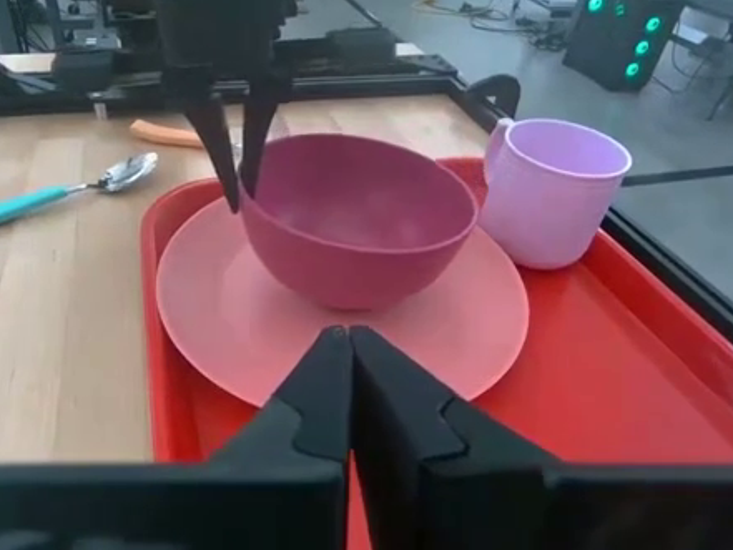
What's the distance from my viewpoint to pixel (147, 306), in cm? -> About 32.1cm.
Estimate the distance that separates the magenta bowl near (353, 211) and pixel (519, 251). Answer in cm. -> I'd say 12.7cm.
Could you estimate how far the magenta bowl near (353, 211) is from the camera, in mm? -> Roughly 393mm.
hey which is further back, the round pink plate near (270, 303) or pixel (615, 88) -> Looks like pixel (615, 88).
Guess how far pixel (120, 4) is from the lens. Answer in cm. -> Approximately 50.4cm.
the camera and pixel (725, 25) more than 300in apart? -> No.
